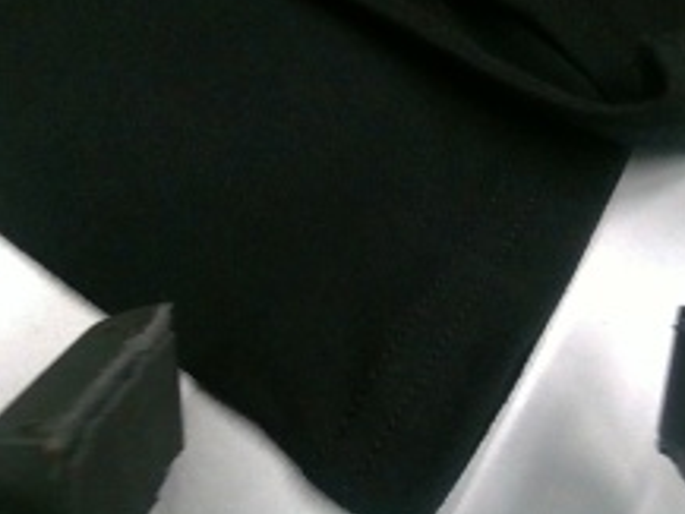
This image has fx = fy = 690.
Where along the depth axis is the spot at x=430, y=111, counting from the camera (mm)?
The spot at x=430, y=111 sits about 142 millimeters away.
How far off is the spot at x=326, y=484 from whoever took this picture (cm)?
10.2 centimeters.
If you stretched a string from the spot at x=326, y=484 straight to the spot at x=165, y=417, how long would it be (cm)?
Estimated: 3.1 centimeters.
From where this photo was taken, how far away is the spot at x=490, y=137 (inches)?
Its depth is about 5.5 inches.
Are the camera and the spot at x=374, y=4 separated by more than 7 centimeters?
Yes.
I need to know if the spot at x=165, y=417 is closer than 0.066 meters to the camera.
No.
